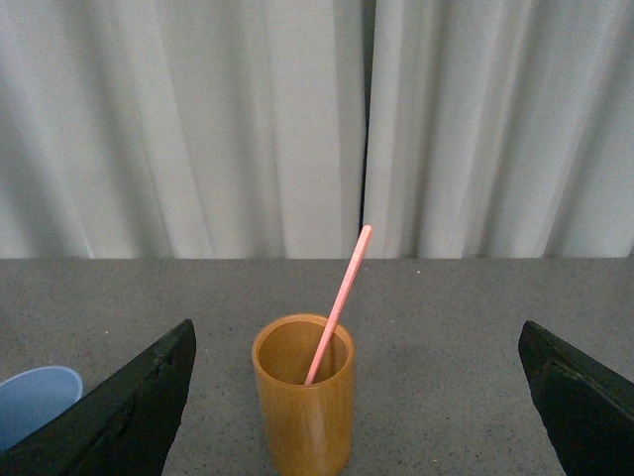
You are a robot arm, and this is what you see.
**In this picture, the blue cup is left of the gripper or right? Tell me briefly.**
Confirmed: left.

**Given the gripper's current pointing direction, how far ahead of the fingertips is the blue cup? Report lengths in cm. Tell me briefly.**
About 13.8 centimeters along the axis.

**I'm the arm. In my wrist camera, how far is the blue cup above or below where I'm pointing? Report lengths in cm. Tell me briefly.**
19.9 centimeters down.

